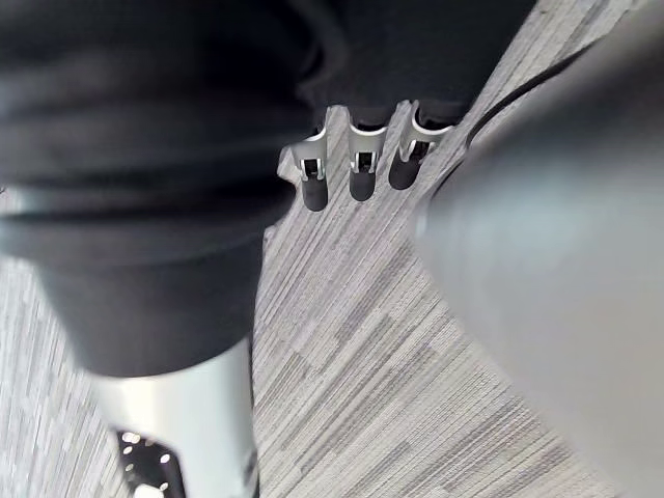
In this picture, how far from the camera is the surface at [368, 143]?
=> From the viewpoint of this photo, the surface at [368, 143] is 14.0 centimetres away.
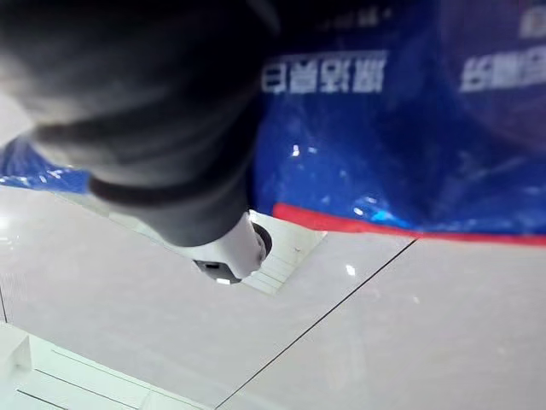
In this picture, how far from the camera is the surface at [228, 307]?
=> From the viewpoint of this photo, the surface at [228, 307] is 57.3 centimetres away.
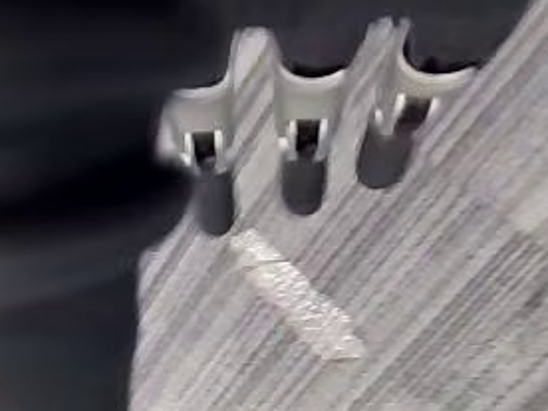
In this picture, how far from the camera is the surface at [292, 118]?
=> From the viewpoint of this photo, the surface at [292, 118] is 15.5 centimetres away.
